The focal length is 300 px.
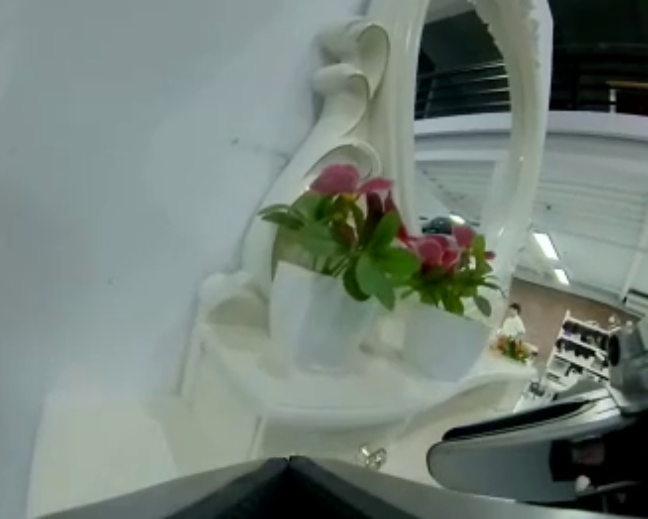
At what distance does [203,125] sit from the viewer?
235 millimetres

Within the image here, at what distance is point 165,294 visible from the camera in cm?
23.2

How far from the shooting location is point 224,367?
0.178 meters

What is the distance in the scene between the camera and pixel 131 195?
0.682ft

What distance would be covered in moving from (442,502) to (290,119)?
30.4cm

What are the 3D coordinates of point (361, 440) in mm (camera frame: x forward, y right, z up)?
(193, 30, -131)

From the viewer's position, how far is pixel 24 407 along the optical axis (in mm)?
156

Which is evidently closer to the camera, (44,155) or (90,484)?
(90,484)

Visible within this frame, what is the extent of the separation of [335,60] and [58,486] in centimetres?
42.7

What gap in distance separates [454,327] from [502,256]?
16.28 inches

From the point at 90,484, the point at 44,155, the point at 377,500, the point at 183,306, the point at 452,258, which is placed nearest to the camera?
the point at 377,500

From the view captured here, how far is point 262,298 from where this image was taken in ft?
0.825

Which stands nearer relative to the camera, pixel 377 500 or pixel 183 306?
pixel 377 500

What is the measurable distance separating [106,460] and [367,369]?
0.718 ft

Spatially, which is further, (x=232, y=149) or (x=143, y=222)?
(x=232, y=149)

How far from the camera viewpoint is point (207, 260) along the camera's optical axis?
0.827ft

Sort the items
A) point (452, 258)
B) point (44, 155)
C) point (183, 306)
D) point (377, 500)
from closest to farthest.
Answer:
point (377, 500) < point (44, 155) < point (183, 306) < point (452, 258)

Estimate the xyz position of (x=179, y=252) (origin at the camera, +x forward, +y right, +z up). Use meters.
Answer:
(0.237, -0.122, 0.009)

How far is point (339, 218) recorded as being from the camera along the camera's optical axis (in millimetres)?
196

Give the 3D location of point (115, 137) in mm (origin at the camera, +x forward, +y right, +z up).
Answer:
(194, -154, 99)

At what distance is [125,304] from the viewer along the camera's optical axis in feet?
0.696

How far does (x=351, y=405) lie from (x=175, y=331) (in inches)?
6.67

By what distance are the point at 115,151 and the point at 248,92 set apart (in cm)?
12.6
